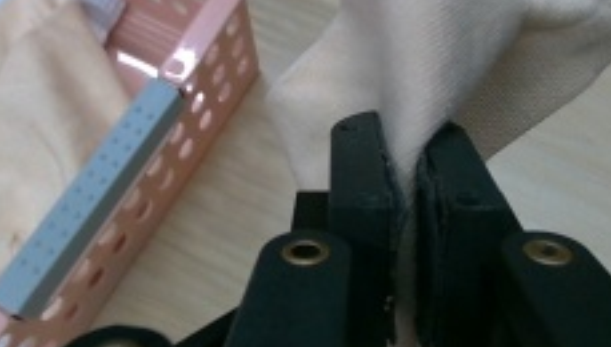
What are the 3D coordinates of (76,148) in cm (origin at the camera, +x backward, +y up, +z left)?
(-23.2, 1.0, 8.9)

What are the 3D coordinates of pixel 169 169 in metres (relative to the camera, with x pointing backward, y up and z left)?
(-0.240, 0.002, 0.055)

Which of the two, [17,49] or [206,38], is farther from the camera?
[17,49]

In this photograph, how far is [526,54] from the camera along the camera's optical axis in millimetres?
112

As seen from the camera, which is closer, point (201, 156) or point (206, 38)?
point (206, 38)

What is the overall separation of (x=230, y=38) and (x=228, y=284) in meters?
0.100

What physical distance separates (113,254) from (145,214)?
2.0cm

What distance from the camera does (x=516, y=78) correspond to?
11.9 centimetres

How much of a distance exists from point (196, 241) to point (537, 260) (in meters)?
0.198

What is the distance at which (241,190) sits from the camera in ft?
0.850

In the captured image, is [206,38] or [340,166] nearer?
[340,166]

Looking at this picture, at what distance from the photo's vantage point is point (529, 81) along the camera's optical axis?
0.391ft

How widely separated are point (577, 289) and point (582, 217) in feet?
0.655

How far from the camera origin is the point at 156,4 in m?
0.278

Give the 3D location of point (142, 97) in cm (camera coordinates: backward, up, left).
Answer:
(-18.3, 2.4, 5.0)

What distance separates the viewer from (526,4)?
9.6 cm

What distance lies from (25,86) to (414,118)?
19.3 centimetres

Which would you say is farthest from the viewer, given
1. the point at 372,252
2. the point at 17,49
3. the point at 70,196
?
the point at 17,49

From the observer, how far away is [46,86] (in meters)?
0.238

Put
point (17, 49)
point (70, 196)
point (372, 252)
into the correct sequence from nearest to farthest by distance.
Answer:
point (372, 252) → point (70, 196) → point (17, 49)

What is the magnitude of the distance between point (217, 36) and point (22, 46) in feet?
0.329

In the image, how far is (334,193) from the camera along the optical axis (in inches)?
3.21

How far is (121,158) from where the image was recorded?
6.93 inches
